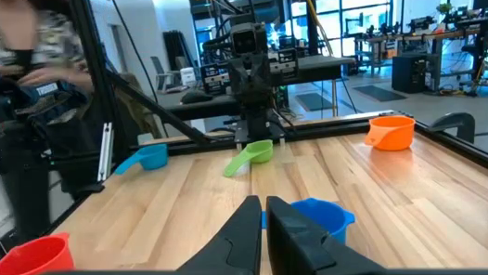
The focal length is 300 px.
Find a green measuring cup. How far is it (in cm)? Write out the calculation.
Pixel: (256, 153)
Endpoints: (228, 164), (272, 146)
Span in the image = √((272 - 228)² + (164 - 146)²) = 48 px
True span ≈ 10.6 cm
Distance from the camera = focal length · true span / span in the image = 300 · 10.6 / 48 = 66.2 cm
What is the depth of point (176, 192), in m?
0.572
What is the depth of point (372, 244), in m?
0.360
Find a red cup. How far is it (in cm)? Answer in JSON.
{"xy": [42, 255], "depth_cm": 37.4}
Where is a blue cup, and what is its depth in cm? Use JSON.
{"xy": [323, 212], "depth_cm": 37.0}
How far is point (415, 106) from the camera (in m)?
4.130
